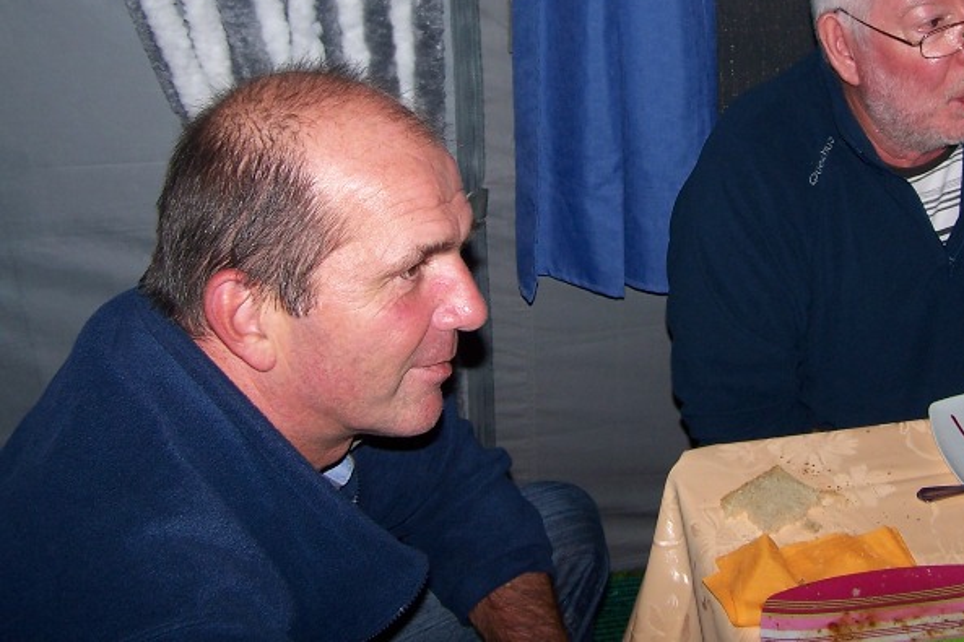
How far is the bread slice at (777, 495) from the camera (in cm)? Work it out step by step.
Edge pixels: (720, 502), (821, 497)
True size ~ 8.3 cm
Size in pixels = sqrt((821 - 720)**2 + (502 - 497)**2) = 101 px
Focal length ~ 1430 px
Distance from the camera = focal length * true size / size in pixels = 1430 * 8.3 / 101 = 117.5 cm
